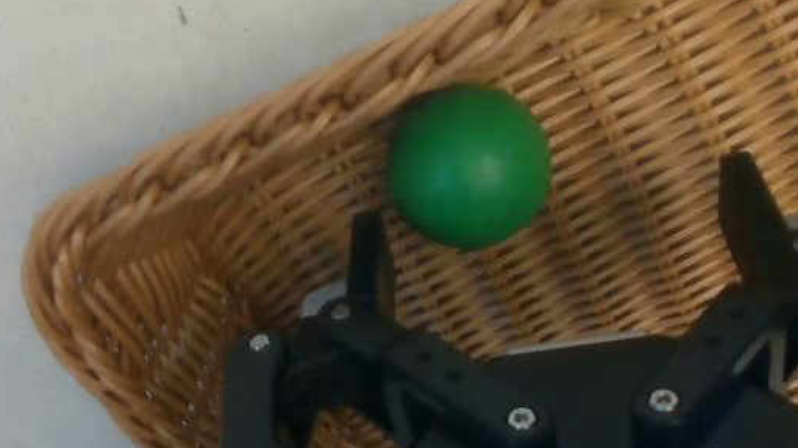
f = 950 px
Determine whether the ball is wider than 1.2 in. Answer yes or no. -> yes
What is the depth value of the ball (inches)? Round it. -> approx. 9 in
